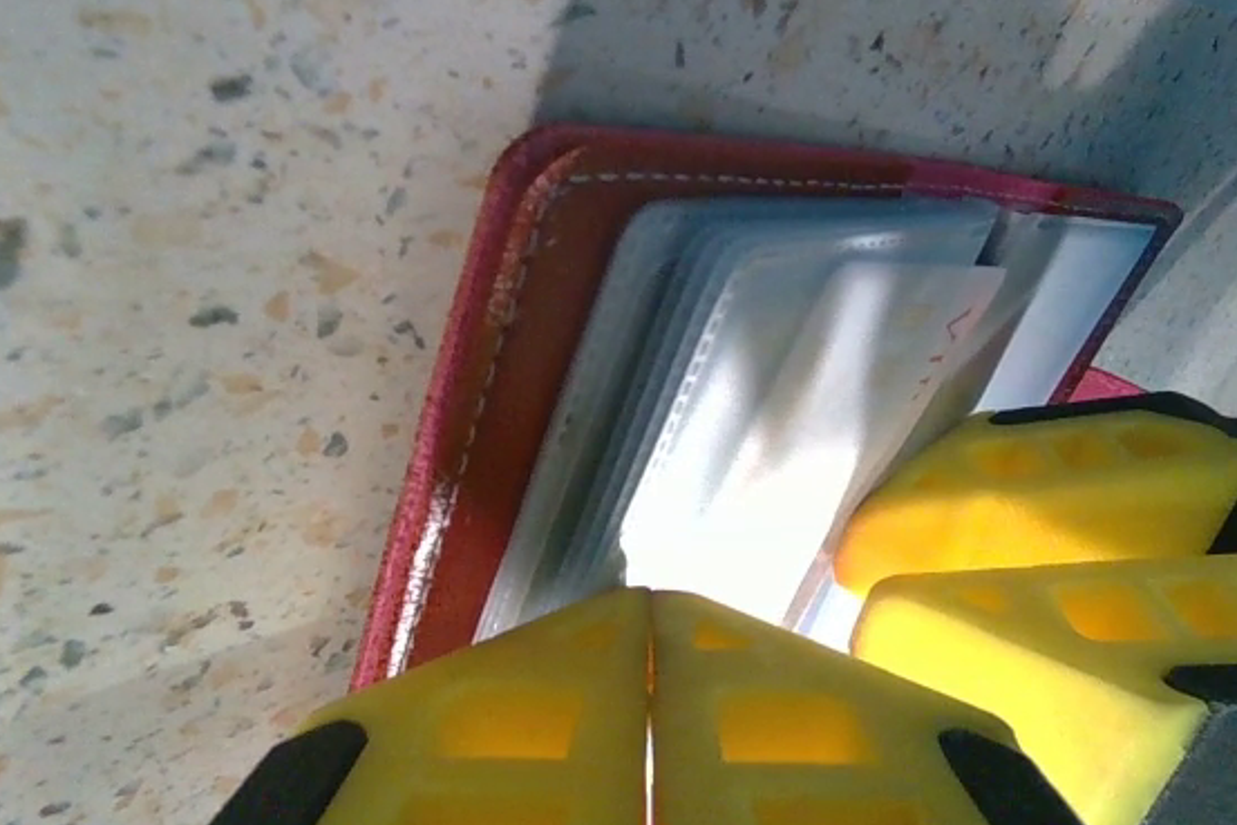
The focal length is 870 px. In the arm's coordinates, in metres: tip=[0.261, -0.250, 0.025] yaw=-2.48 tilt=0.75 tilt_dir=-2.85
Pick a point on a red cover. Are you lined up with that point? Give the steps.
Red cover: at (571, 184)
Going straight down, the gripper lands at: (564, 543)
Error right in the picture ~ 0.001 m
Error up in the picture ~ 0.052 m
Picture right, in the arm's axes = (cos(yaw), sin(yaw)) = (cos(-2.48), sin(-2.48)) = (-0.789, -0.614)
Picture up, in the arm's axes = (-sin(yaw), cos(yaw)) = (0.614, -0.789)
Move = error right * picture right + error up * picture up = 0.001 * (-0.789, -0.614) + 0.052 * (0.614, -0.789) = (0.031, -0.042) m
Goal = tip + move = (0.261, -0.250) + (0.031, -0.042) = (0.292, -0.292) m
Length of the move = sqrt(0.031**2 + (-0.042)**2) = 0.052 m
Lined up (within 0.02 m)? 0.052 >= 0.02, so no
